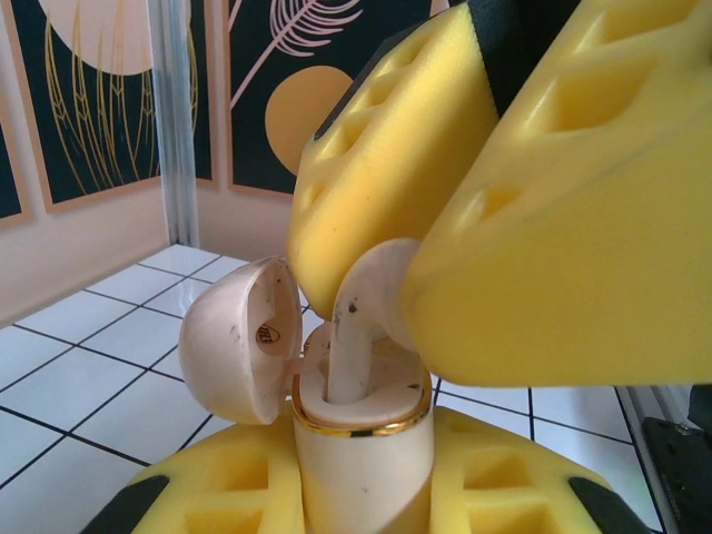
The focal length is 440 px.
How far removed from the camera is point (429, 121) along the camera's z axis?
0.264 feet

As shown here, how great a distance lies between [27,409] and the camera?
0.407 meters

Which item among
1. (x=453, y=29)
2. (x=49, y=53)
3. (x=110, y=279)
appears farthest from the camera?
(x=110, y=279)

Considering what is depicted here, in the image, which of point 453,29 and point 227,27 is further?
point 227,27

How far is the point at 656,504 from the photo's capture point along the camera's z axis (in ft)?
1.232

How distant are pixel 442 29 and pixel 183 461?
0.088 m

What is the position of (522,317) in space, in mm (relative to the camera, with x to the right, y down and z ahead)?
(17, 5, 44)

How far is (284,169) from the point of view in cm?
73.8

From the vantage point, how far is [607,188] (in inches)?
1.46

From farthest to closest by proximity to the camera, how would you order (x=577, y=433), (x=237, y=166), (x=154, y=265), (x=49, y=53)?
(x=237, y=166) → (x=154, y=265) → (x=49, y=53) → (x=577, y=433)

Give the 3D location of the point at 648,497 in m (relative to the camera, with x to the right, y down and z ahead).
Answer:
(0.258, 0.200, 0.381)

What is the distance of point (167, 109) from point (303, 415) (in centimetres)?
79.2

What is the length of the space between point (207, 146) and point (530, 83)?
0.790 metres

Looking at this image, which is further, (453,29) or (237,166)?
(237,166)

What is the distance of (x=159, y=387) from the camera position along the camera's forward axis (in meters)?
0.449

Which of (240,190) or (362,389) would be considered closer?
(362,389)

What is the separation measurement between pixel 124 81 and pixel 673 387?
857mm

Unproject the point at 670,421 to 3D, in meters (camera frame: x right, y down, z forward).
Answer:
(0.344, 0.165, 0.474)

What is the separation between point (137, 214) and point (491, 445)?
78.1 centimetres

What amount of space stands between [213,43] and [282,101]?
0.143m

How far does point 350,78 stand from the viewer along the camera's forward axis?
0.652 metres

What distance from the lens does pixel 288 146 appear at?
721 mm

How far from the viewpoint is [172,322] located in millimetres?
561
